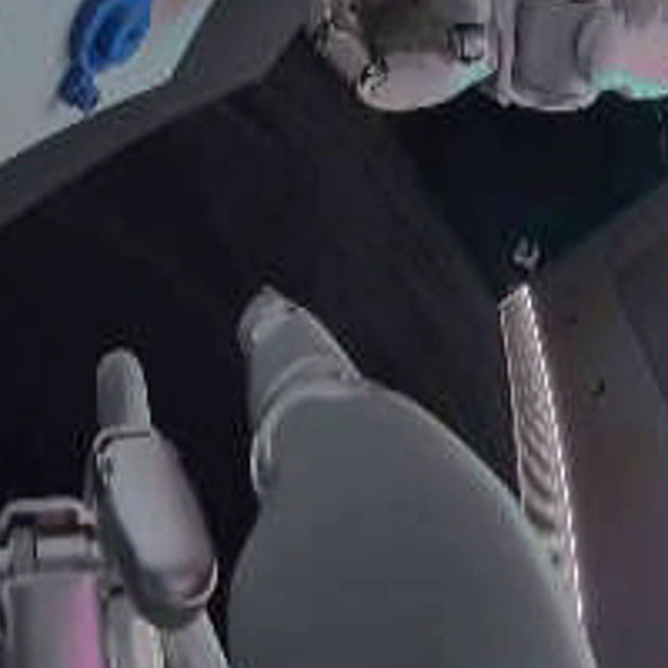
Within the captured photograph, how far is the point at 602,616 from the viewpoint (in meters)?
1.722

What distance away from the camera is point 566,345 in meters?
2.949

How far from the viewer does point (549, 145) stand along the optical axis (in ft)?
10.242

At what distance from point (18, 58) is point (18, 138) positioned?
59 millimetres

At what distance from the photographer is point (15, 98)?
0.202 metres

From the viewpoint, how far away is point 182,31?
361 mm

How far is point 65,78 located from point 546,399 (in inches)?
119.35

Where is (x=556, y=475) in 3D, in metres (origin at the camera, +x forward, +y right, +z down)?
(2.399, 1.295, 0.589)

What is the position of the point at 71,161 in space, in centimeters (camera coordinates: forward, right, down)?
(35.2, -22.4, -13.4)

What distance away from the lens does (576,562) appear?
1.993m

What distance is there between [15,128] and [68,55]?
0.047 metres

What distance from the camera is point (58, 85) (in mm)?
234

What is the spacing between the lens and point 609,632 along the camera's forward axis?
1.652 m

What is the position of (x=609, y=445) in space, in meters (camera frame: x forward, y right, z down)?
(2.249, 1.538, 0.414)

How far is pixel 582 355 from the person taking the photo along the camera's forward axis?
2778mm
